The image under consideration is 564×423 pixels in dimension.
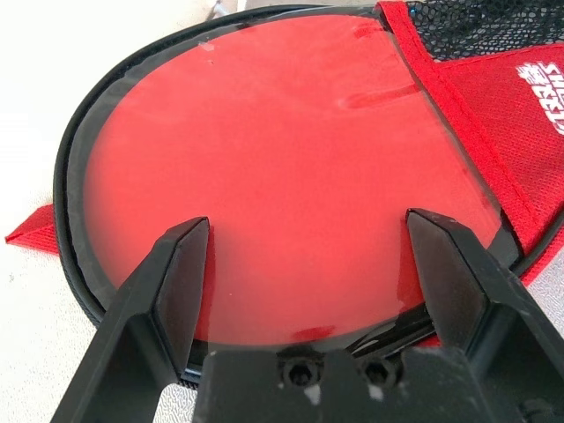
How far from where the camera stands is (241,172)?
0.145 m

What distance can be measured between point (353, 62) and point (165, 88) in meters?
0.094

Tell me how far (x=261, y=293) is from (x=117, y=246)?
0.196 feet

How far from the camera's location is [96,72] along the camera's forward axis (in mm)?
188

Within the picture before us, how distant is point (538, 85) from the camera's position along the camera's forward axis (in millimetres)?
143

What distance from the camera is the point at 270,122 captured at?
0.510 feet

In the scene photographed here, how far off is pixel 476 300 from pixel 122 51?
209 millimetres

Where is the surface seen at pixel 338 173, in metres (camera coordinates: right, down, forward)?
(0.022, -0.016, 0.139)

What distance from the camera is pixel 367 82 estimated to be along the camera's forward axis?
0.524 feet

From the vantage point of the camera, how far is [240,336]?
11.5 cm

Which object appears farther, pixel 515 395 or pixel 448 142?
pixel 448 142

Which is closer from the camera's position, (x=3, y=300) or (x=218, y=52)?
(x=3, y=300)

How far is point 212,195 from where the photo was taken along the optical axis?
141 mm

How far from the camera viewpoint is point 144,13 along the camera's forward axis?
0.209 metres

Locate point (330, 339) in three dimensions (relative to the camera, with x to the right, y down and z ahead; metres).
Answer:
(0.015, 0.040, 0.110)

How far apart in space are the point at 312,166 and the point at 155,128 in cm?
7.7

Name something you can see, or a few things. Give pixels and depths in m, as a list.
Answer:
- paddle (290, 168): 0.143 m

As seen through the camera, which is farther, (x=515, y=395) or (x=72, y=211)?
(x=72, y=211)
